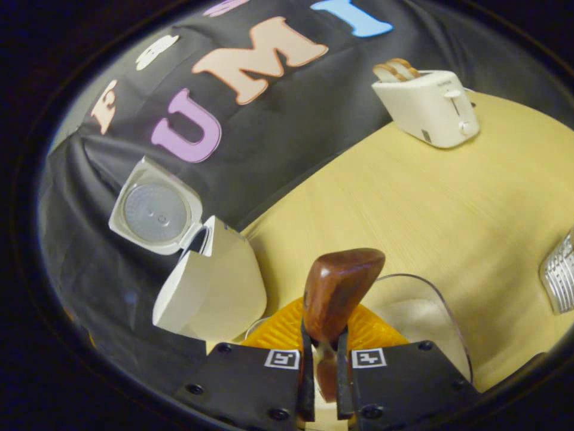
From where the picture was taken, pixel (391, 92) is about 27.0 centimeters away.
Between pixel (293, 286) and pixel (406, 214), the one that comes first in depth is pixel (406, 214).
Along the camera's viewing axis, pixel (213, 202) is 74.9 centimeters out.
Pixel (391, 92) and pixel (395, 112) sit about 8.2 centimeters from each other.
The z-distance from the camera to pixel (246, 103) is 50.6 centimeters.
